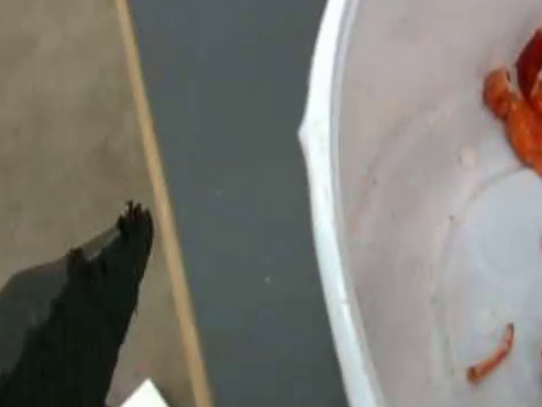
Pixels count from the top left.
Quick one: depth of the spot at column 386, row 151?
~20.8 cm
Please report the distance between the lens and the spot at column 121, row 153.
~106.7 cm
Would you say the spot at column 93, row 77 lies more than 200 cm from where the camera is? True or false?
False
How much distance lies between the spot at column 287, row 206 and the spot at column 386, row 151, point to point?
~4.3 cm
